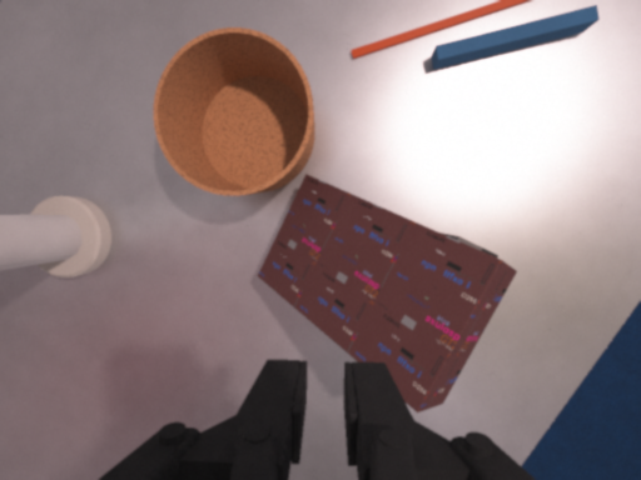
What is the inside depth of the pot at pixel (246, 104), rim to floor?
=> 2.9 inches
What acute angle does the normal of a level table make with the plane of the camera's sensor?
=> 83°
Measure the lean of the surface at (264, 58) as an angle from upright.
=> 6°
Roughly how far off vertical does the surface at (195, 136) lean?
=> 6°
